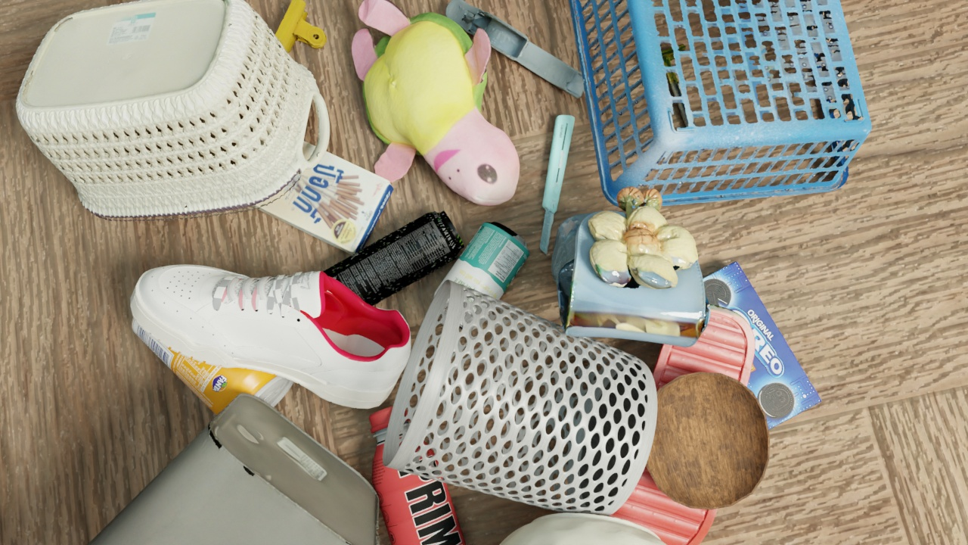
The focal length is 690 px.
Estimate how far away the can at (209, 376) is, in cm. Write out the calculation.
Endpoints: (132, 327), (290, 388)
Real span ~ 15.7 cm
Apparent span = sqrt((290 - 132)**2 + (388 - 327)**2) = 169 px
Depth = focal length * real span / apparent span = 690 * 15.7 / 169 = 64.1 cm
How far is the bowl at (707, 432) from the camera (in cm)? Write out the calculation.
Endpoints: (707, 372), (707, 509)
Real span ~ 11.5 cm
Apparent span = 509 - 372 = 137 px
Depth = focal length * real span / apparent span = 690 * 11.5 / 137 = 57.9 cm
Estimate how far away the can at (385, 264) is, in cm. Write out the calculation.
Endpoints: (347, 287), (455, 227)
Real span ~ 11.8 cm
Apparent span = sqrt((455 - 347)**2 + (287 - 227)**2) = 124 px
Depth = focal length * real span / apparent span = 690 * 11.8 / 124 = 65.7 cm
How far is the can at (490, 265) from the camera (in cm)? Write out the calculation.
Endpoints: (440, 288), (527, 248)
Real span ~ 9.1 cm
Apparent span = sqrt((527 - 440)**2 + (288 - 248)**2) = 96 px
Depth = focal length * real span / apparent span = 690 * 9.1 / 96 = 65.4 cm
